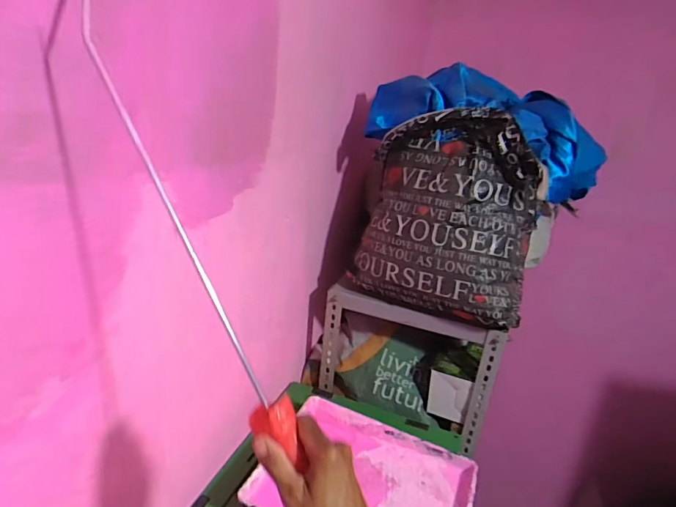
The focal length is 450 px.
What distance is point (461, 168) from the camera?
87.6cm

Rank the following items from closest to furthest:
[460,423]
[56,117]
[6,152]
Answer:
1. [6,152]
2. [56,117]
3. [460,423]

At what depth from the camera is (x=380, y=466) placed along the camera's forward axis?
2.875ft

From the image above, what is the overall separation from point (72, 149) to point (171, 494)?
0.572 meters

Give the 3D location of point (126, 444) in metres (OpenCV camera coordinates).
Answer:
(-0.282, 0.255, 0.607)

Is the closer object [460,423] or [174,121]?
[174,121]

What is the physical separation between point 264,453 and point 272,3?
2.075 ft

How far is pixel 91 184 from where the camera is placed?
46.7cm

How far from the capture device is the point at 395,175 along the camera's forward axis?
0.968 m

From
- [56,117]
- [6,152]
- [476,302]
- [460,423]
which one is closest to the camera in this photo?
[6,152]

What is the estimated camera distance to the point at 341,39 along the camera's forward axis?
1.314 m

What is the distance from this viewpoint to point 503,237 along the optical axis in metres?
0.877

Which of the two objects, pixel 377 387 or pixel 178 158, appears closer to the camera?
pixel 178 158

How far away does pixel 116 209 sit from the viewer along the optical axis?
19.88 inches

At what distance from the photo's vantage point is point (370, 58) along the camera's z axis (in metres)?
1.420

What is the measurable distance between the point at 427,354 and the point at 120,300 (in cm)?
79.3

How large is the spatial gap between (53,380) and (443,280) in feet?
2.142

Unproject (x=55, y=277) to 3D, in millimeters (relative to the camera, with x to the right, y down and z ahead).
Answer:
(-278, 23, 447)

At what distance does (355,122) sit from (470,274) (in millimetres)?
506

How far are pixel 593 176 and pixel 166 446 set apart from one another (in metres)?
1.024

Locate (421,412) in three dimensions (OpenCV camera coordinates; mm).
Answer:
(199, 376, 1076)

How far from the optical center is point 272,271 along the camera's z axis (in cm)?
91.2

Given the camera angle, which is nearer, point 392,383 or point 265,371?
point 265,371
